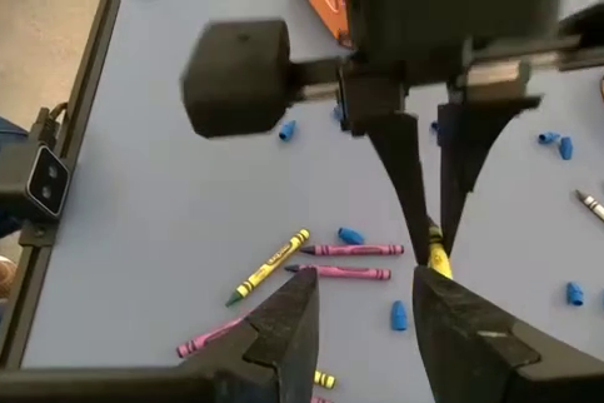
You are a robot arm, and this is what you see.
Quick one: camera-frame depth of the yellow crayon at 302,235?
Estimated at 13.9 inches.
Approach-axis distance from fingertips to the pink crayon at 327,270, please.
8.4 inches.
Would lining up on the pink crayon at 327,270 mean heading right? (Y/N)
N.
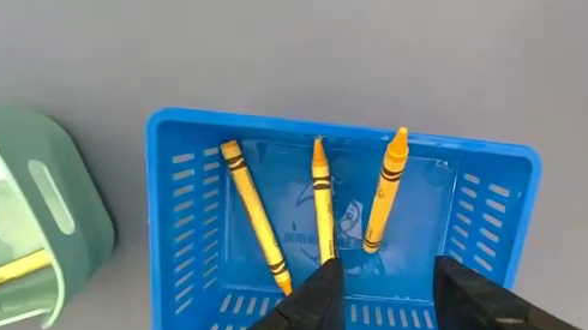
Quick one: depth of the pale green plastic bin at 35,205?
Estimated at 5.9 inches.
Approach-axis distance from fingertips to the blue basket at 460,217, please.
3.7 inches.
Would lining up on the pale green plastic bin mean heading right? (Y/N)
N.
